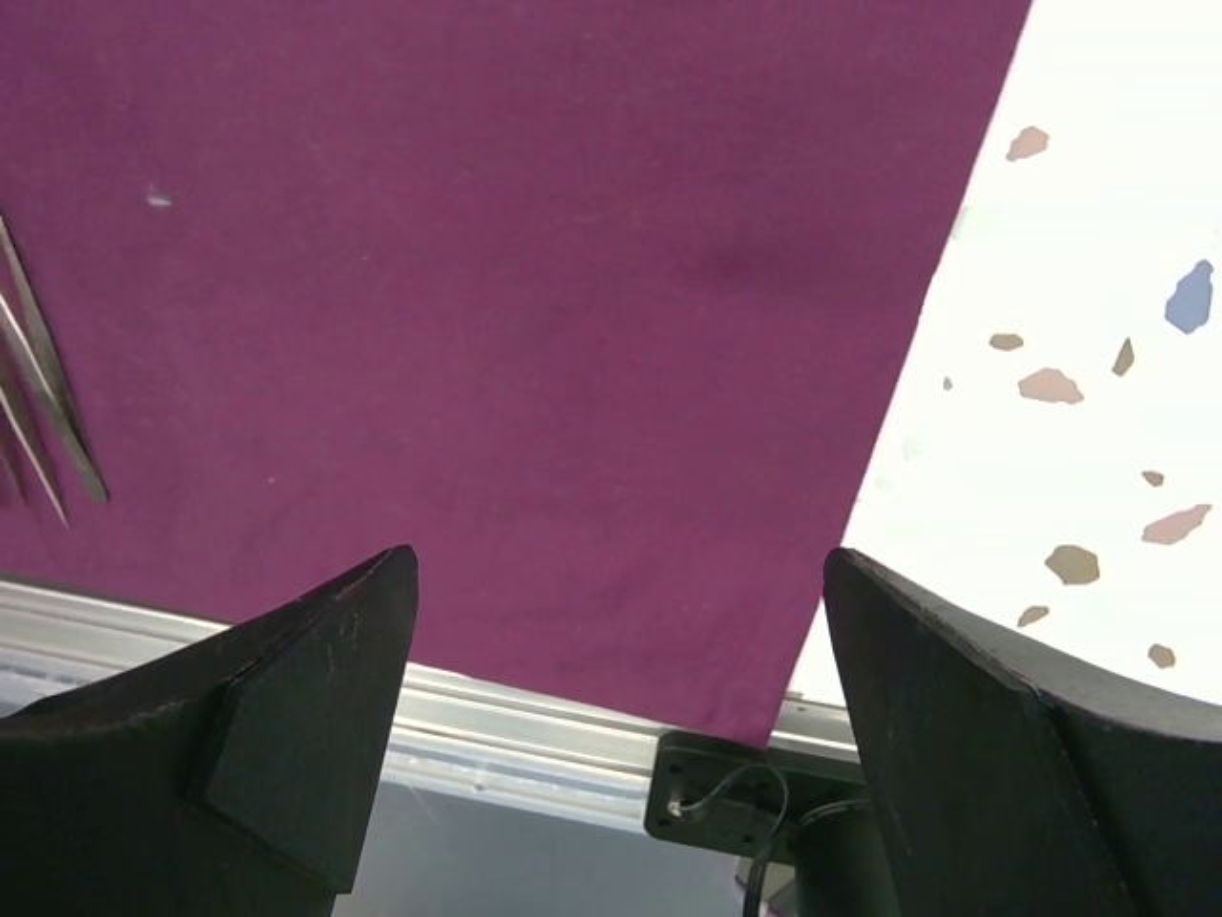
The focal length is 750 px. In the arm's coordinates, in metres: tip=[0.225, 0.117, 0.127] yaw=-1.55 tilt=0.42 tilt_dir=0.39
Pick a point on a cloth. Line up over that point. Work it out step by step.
Cloth: pixel (537, 291)
Spot straight below the gripper: (677, 361)
Offset right in the image: about -0.047 m
Offset up in the image: about 0.023 m
Image right, in the arm's axes = (cos(yaw), sin(yaw)) = (cos(-1.55), sin(-1.55)) = (0.021, -1.000)
Image up, in the arm's axes = (-sin(yaw), cos(yaw)) = (1.000, 0.021)
Move = offset right * image right + offset up * image up = -0.047 * (0.021, -1.000) + 0.023 * (1.000, 0.021) = (0.022, 0.047) m
New position = tip + move = (0.225, 0.117) + (0.022, 0.047) = (0.247, 0.164) m
Distance to move = sqrt(0.022^2 + 0.047^2) = 0.052 m
Lined up before moving (within 0.02 m)? 0.052 >= 0.02, so no
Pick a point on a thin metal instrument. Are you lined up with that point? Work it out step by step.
Thin metal instrument: pixel (31, 342)
Spot straight below the gripper: (677, 361)
Offset right in the image: about -0.249 m
Offset up in the image: about -0.004 m
Image right, in the arm's axes = (cos(yaw), sin(yaw)) = (cos(-1.55), sin(-1.55)) = (0.021, -1.000)
Image up, in the arm's axes = (-sin(yaw), cos(yaw)) = (1.000, 0.021)
Move = offset right * image right + offset up * image up = -0.249 * (0.021, -1.000) + (-0.004) * (1.000, 0.021) = (-0.009, 0.249) m
New position = tip + move = (0.225, 0.117) + (-0.009, 0.249) = (0.216, 0.366) m
Distance to move = sqrt((-0.009)^2 + 0.249^2) = 0.249 m
Lined up (within 0.02 m)? 0.249 >= 0.02, so no
